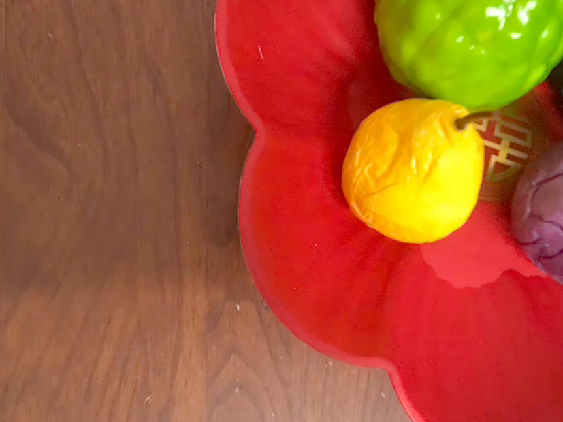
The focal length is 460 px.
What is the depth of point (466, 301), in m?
0.197
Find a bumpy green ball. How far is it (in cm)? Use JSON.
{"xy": [481, 1], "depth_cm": 15.7}
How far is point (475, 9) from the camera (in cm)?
15.8
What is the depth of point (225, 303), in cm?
19.7
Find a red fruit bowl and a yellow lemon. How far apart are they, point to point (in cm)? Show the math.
Red fruit bowl: at (527, 367), depth ≈ 17.5 cm
Yellow lemon: at (413, 165), depth ≈ 15.8 cm
Offset in the image plane ≈ 8.5 cm
Depth offset = 17.5 − 15.8 = 1.7 cm
Distance = √(offset in the image plane² + depth offset²) = √(8.5² + 1.7²) = 8.7 cm
